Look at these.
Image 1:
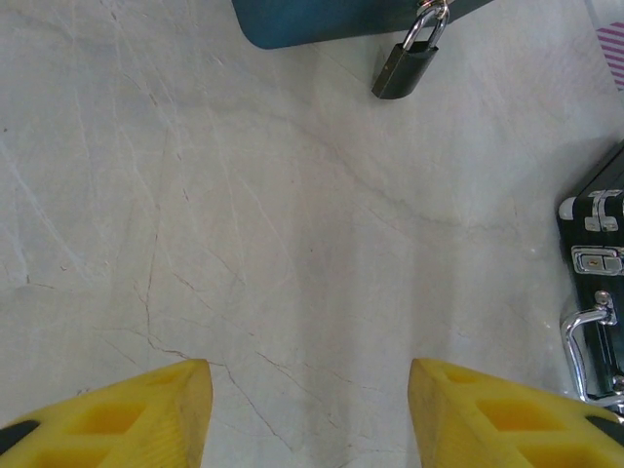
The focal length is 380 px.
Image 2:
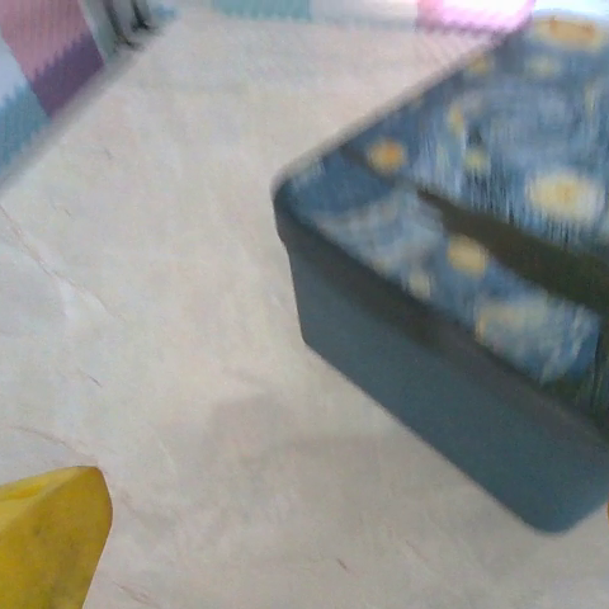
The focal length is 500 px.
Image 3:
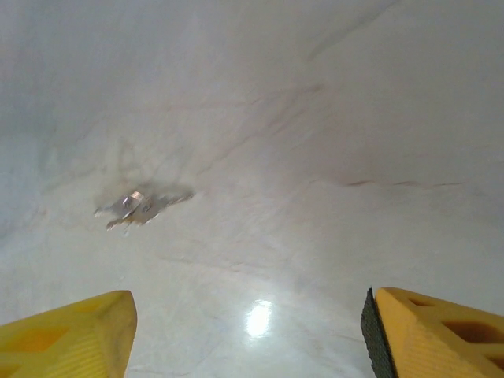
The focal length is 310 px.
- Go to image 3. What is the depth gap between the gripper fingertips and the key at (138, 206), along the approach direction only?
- 120 millimetres
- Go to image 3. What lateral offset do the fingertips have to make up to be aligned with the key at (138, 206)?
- left 79 millimetres
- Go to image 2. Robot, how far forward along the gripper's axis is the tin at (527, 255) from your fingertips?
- 57 millimetres
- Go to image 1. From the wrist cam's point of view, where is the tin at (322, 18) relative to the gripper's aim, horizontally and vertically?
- right 6 millimetres; up 84 millimetres
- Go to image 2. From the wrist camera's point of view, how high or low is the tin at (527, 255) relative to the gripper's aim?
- up 26 millimetres
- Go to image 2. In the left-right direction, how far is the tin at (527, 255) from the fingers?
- right 45 millimetres
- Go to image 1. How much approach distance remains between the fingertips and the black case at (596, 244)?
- 217 millimetres
